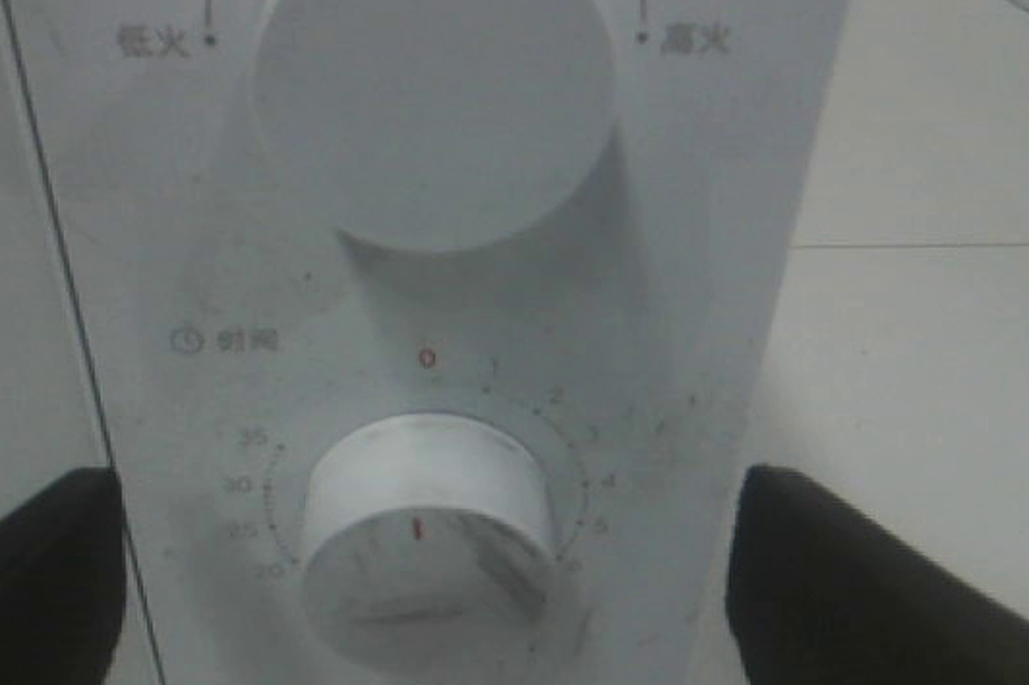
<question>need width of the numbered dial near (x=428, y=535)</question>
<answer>~0.034 metres</answer>
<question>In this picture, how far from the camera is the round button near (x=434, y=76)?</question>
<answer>~0.094 metres</answer>
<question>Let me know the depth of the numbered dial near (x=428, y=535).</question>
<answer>~0.128 metres</answer>
